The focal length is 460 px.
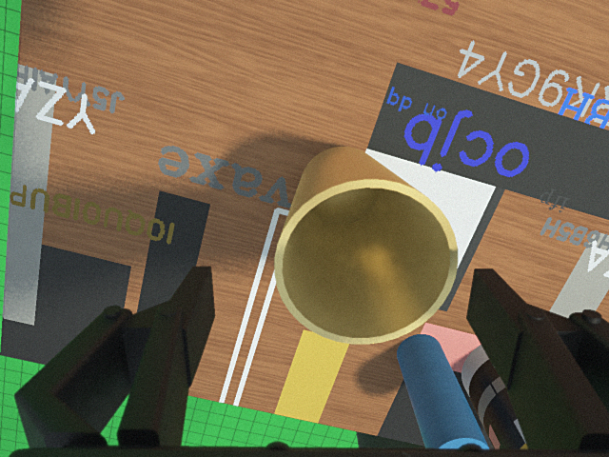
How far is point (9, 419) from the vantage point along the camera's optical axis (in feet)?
5.053

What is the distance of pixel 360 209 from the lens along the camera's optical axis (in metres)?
0.266

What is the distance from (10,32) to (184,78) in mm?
1129

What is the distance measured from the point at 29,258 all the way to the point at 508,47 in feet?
0.966

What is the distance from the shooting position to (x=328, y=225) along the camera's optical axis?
0.266 metres

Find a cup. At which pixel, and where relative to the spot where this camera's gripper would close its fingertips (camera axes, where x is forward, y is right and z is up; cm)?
(363, 251), offset (8.2, 1.8, 1.0)

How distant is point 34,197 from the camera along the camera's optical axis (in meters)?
0.264

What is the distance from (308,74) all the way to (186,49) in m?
0.063

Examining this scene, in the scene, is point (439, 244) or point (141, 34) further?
point (141, 34)

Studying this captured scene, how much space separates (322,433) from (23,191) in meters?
1.524

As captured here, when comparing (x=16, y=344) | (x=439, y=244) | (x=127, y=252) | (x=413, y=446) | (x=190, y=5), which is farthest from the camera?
(x=413, y=446)

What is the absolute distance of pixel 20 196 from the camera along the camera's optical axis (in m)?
0.264

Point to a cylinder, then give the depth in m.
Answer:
(437, 395), 0.253 m

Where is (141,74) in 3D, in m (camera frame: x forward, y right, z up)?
(0.240, -0.084, 0.080)

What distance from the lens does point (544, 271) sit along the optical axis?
288mm

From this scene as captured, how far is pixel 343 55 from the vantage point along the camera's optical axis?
238 millimetres

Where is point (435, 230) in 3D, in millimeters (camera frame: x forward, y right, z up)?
(181, 51, -1)

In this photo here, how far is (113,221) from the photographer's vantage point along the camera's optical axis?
0.888 ft

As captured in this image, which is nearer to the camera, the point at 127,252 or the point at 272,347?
the point at 127,252
